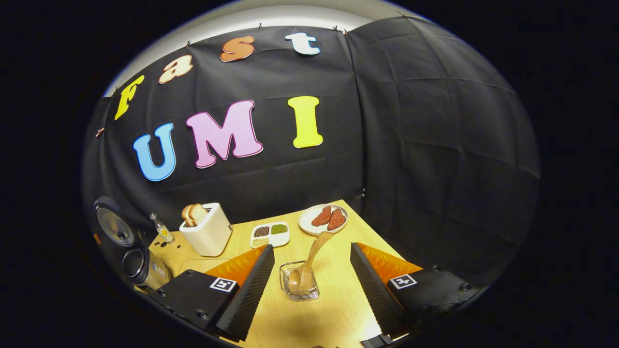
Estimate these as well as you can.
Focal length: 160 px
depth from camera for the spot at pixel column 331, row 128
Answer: 84.4 centimeters.
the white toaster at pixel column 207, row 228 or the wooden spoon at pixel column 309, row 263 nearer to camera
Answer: The wooden spoon.
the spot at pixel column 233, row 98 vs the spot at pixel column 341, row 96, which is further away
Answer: The spot at pixel column 341, row 96.
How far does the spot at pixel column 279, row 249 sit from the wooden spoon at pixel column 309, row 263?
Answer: 23.2 centimeters.
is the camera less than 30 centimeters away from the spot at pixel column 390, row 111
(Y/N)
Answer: N.
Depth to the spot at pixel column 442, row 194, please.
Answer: 55.0 centimeters.
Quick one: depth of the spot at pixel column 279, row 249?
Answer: 48.5 centimeters.
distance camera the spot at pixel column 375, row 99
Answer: 75.4 centimeters.
